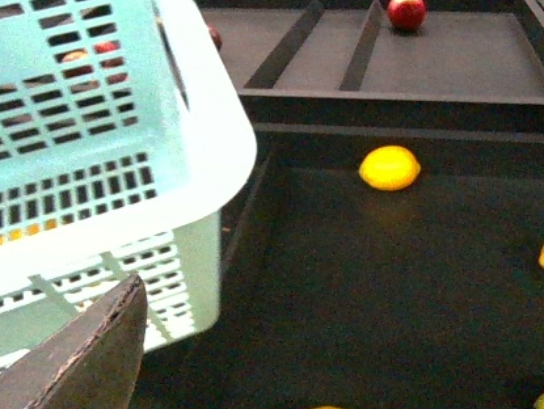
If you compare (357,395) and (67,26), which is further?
(357,395)

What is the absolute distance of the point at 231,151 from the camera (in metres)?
0.220

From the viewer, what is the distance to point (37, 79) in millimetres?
414

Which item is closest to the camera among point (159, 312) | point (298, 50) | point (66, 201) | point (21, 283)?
point (21, 283)

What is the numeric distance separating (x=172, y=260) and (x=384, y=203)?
22.07 inches

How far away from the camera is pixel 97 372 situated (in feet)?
0.276

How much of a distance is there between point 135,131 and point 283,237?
0.330 metres

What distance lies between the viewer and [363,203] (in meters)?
0.782

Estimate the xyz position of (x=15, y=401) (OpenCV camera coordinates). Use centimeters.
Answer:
(-3.3, 2.5, 7.1)

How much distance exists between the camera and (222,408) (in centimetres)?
53.4

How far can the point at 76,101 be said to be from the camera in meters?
0.426

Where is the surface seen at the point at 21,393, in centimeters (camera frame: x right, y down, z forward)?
(-3.3, 2.5, 7.3)

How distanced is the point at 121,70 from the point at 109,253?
24.8 cm

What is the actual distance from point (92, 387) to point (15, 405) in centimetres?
1.4

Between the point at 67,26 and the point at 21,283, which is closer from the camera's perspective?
the point at 21,283

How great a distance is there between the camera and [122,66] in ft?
1.370

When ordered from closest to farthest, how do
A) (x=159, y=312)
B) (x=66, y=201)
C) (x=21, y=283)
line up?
(x=21, y=283) → (x=159, y=312) → (x=66, y=201)

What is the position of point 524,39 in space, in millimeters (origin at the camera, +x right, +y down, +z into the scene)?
(632, -411, 1233)

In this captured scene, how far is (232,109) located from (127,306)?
0.155 meters

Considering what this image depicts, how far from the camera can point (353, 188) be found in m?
0.817

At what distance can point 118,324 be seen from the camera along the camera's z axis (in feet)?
0.293
